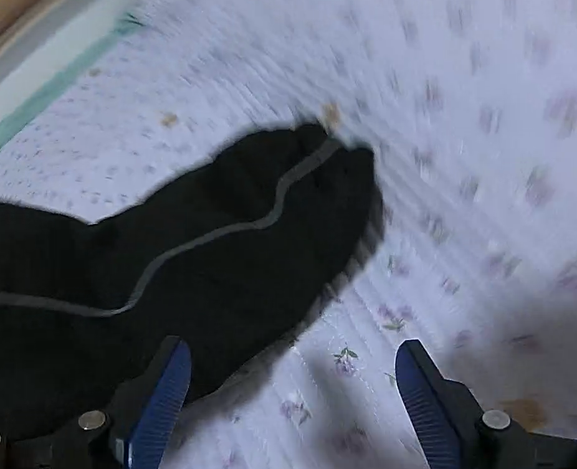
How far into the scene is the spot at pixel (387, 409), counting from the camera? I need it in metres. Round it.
Around 0.17m.
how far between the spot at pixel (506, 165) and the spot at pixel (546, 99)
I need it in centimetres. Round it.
Approximately 5cm.
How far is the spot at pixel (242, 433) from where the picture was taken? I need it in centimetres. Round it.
About 19cm.
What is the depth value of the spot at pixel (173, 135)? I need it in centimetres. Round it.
Its depth is about 42cm.
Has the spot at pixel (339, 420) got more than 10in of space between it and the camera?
no
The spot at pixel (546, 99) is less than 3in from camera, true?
no
